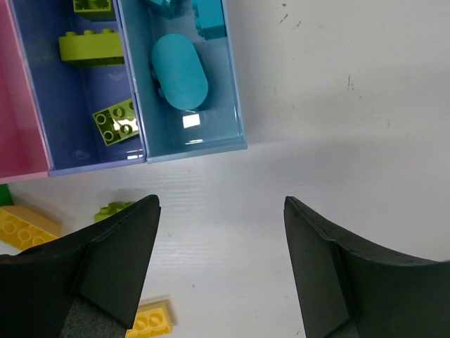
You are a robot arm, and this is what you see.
Prompt: Starting your eye at the long yellow lego located at (25, 229) in the image and moving it to the lime green lego located at (116, 122), does your gaze move left or right?
Response: right

Prompt: If you widened the canvas to add room next to the lime green lego located at (116, 122) on the side away from the long yellow lego located at (25, 229), which edge would you extend, right or left?
Response: right

